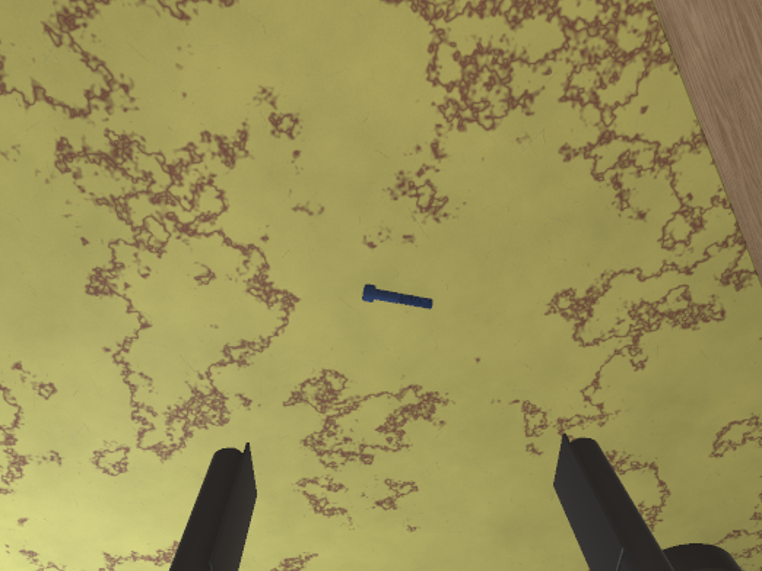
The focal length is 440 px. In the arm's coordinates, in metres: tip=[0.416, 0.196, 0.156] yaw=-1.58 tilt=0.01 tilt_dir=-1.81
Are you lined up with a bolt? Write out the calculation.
Bolt: at (394, 297)
Spot straight below the gripper: (385, 282)
Gap right in the image ~ 0.004 m
Gap up in the image ~ -0.005 m
Image right, in the arm's axes = (cos(yaw), sin(yaw)) = (cos(-1.58), sin(-1.58)) = (-0.009, -1.000)
Image up, in the arm's axes = (-sin(yaw), cos(yaw)) = (1.000, -0.009)
Move = gap right * image right + gap up * image up = 0.004 * (-0.009, -1.000) + (-0.005) * (1.000, -0.009) = (-0.005, -0.004) m
Goal = tip + move = (0.416, 0.196) + (-0.005, -0.004) = (0.411, 0.192) m
Distance to move = sqrt((-0.005)**2 + (-0.004)**2) = 0.006 m
Lined up (within 0.02 m)? 0.006 < 0.02, so yes
